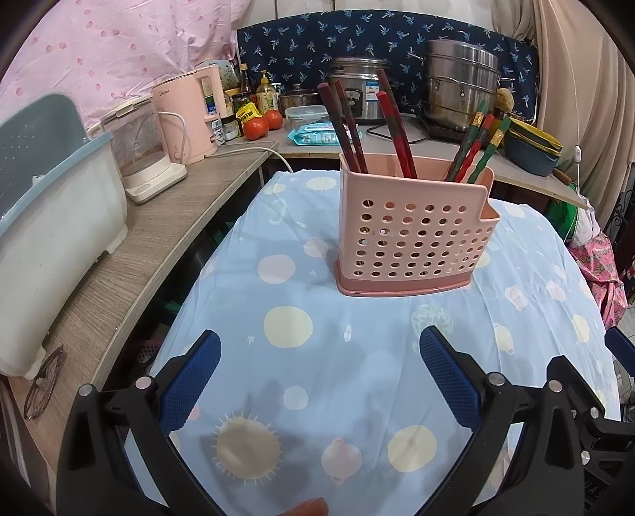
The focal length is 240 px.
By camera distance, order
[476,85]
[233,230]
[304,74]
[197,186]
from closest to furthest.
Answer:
[233,230]
[197,186]
[476,85]
[304,74]

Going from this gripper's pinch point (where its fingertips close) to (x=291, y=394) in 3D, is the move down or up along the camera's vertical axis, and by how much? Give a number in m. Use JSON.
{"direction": "down", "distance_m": 0.092}

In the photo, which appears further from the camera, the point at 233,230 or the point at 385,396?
the point at 233,230

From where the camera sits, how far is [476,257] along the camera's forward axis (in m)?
0.257

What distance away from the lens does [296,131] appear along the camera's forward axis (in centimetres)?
61.4

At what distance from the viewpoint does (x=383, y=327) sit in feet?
0.808

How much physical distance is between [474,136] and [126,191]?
0.642m

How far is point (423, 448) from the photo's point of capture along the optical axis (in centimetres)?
15.2

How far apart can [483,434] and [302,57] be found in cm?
125.6

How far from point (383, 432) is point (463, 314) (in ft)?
0.537

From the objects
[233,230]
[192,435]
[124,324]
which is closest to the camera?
[192,435]

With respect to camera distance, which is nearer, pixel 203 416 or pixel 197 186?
pixel 203 416

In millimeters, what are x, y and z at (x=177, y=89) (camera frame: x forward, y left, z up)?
(400, 331, 394)

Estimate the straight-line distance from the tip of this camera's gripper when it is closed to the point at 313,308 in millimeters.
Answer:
139

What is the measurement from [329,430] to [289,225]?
0.288 m

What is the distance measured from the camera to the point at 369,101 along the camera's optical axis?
0.702 meters

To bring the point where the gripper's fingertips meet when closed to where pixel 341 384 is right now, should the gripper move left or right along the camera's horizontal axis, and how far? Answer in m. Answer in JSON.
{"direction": "right", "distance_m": 0.022}

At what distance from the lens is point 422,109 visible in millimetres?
718

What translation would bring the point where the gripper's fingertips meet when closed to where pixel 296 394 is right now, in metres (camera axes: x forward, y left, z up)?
(0.069, 0.020, -0.091)

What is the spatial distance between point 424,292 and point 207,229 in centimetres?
35.8

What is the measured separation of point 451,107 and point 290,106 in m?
0.632

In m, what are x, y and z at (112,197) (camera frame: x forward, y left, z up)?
(0.260, 0.306, 0.090)

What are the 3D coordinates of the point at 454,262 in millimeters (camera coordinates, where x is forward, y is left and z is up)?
(251, -158, -6)

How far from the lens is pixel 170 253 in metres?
0.282

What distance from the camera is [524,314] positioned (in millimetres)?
233

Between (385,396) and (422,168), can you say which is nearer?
(385,396)

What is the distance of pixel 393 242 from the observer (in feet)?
0.741
